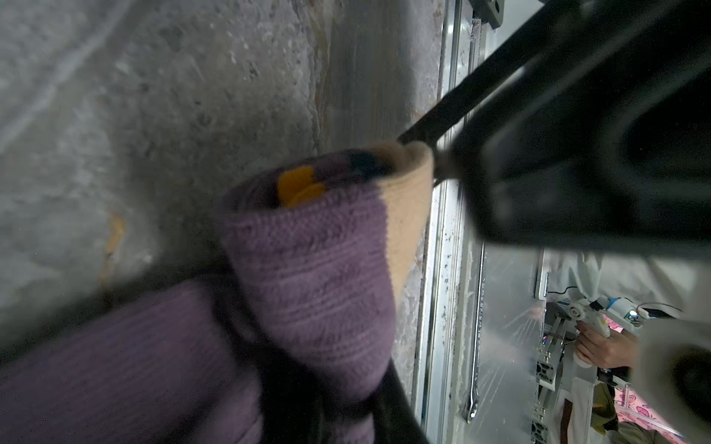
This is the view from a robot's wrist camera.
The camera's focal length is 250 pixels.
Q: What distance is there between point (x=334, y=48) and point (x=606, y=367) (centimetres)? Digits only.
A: 97.6
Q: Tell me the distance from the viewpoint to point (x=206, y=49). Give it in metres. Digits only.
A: 0.065
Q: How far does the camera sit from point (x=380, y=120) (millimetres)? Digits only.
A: 116
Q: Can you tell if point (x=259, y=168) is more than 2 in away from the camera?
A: Yes
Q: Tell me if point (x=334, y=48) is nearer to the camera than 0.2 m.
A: Yes
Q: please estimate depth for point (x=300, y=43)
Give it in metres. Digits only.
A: 0.084
